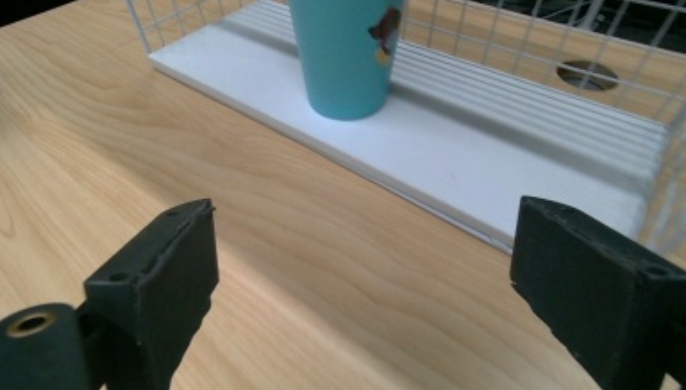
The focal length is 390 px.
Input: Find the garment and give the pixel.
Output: not found
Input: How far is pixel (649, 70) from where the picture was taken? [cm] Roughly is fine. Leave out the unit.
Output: 35
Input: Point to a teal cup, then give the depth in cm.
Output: (343, 36), 24 centimetres
